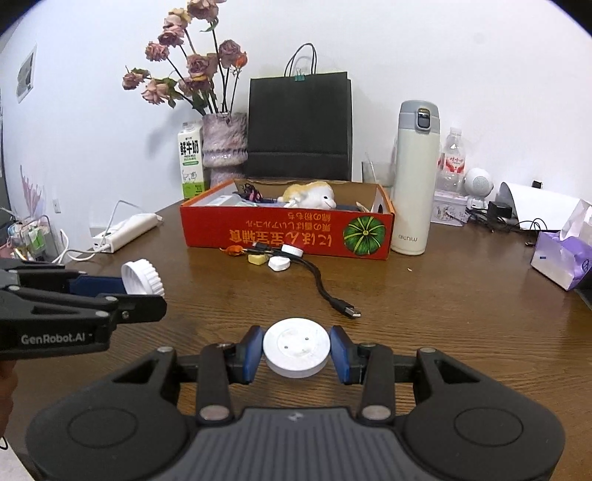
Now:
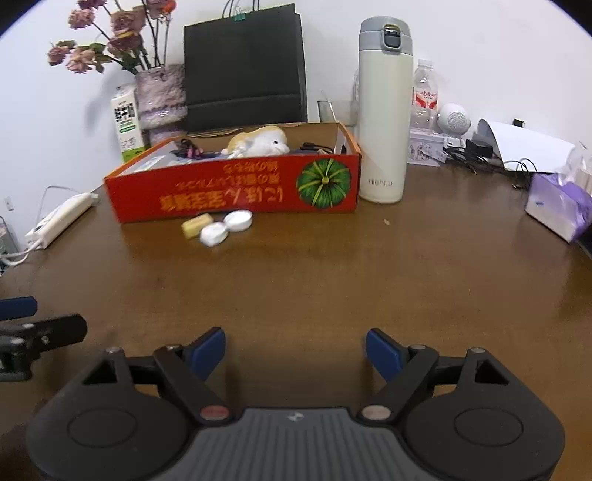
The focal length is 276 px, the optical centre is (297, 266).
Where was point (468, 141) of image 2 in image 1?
[491, 203]
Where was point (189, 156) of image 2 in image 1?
[250, 199]
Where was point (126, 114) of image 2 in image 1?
[190, 149]
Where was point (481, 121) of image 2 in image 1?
[503, 184]
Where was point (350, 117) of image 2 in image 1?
[388, 178]
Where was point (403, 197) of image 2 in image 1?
[425, 251]
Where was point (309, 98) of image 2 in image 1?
[354, 157]
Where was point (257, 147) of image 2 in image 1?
[310, 200]
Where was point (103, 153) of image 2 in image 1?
[162, 181]
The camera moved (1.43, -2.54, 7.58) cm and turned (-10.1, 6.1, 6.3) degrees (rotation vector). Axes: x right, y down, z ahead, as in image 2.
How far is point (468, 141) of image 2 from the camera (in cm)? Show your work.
Same point in image 1: (491, 203)
Lens distortion: too large to triangulate
Estimated depth: about 51.0 cm
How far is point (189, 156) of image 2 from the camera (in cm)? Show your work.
Same point in image 1: (250, 199)
Lens distortion: too large to triangulate
Estimated depth: about 39.4 cm
